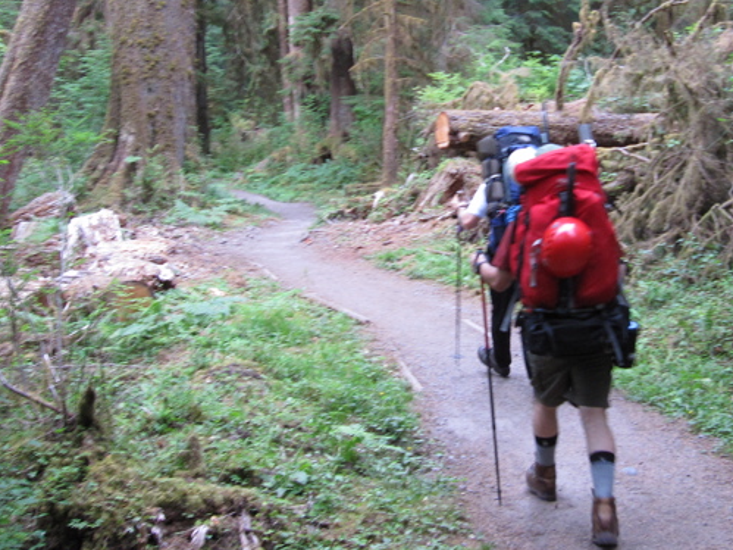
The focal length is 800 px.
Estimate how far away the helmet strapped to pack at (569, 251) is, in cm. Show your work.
Edge pixels: (565, 216), (565, 278)
Actual size ~ 31.0 cm
Size in pixels = 278 - 216 = 62 px
Distance = focal length * actual size / size in pixels = 800 * 31.0 / 62 = 400.0 cm
